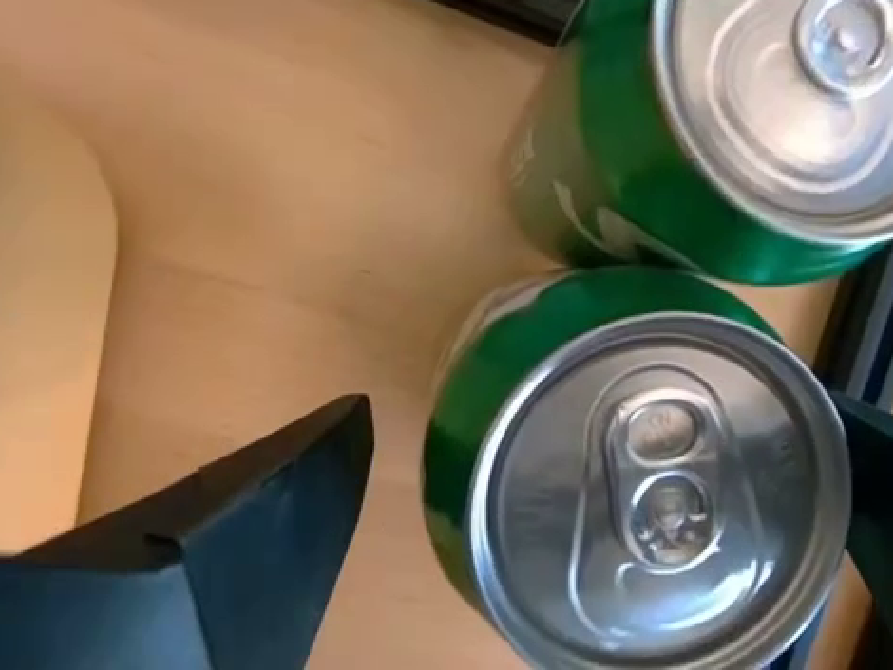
my fingertips and the can at (637, 467), less than 1 cm apart?
1) Yes
2) No
Answer:
2
